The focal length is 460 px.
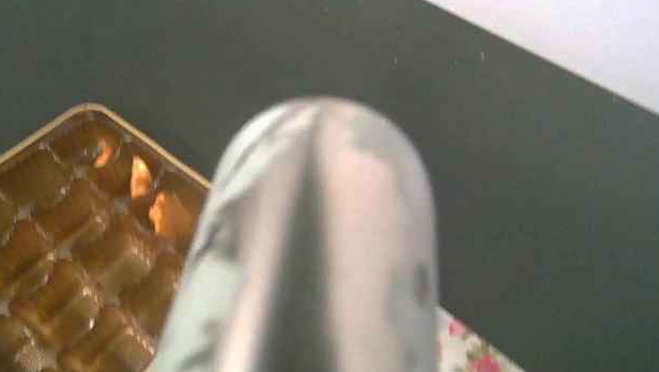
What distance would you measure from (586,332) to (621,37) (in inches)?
11.76

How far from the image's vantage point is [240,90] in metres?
0.430

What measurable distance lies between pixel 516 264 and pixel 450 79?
0.653 feet

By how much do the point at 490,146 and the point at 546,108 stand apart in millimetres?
86

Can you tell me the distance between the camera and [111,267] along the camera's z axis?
0.290 m

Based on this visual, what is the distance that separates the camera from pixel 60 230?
0.968 feet

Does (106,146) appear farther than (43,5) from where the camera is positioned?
No

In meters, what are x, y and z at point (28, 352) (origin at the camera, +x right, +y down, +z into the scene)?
(-0.183, 0.102, 0.266)

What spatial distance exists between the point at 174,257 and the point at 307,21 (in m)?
0.320

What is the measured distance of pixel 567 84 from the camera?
489mm

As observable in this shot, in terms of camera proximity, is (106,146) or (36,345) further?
(106,146)

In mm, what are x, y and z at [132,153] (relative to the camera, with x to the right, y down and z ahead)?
(-141, -23, 317)

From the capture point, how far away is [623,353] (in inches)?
13.19

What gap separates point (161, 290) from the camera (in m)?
0.280

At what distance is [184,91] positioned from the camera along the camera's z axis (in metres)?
0.420

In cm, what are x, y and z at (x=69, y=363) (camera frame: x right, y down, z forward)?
(-14.5, 10.0, 24.7)

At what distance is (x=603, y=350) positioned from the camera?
334 mm

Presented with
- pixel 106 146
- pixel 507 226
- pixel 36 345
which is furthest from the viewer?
pixel 507 226

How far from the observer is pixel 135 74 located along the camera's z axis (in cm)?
42.5

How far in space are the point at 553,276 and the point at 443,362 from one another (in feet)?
0.378

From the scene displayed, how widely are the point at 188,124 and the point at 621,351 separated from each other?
364 millimetres

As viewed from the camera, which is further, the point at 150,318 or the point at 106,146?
the point at 106,146

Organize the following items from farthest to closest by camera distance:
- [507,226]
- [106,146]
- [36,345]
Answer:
[507,226] → [106,146] → [36,345]
